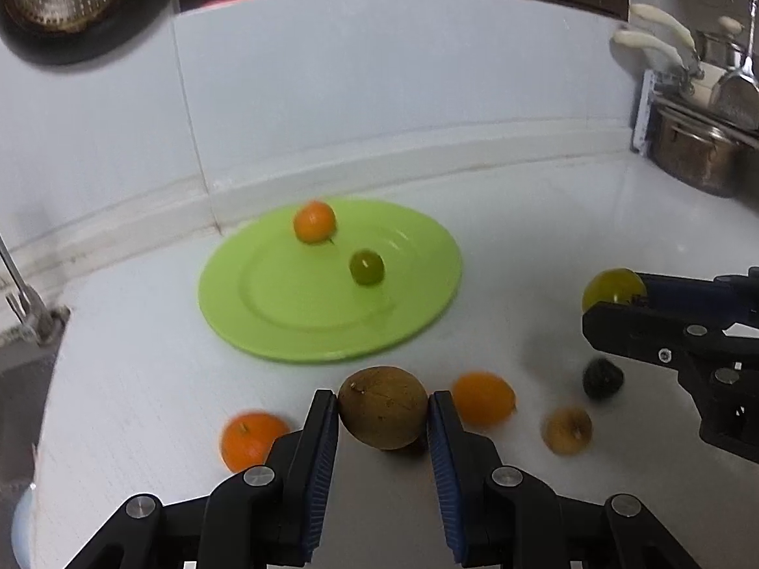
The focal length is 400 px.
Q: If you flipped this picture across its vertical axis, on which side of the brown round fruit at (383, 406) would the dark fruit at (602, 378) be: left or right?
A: left
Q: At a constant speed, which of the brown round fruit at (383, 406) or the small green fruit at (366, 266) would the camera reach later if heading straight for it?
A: the small green fruit
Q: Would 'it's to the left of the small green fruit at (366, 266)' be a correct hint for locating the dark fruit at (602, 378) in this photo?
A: no
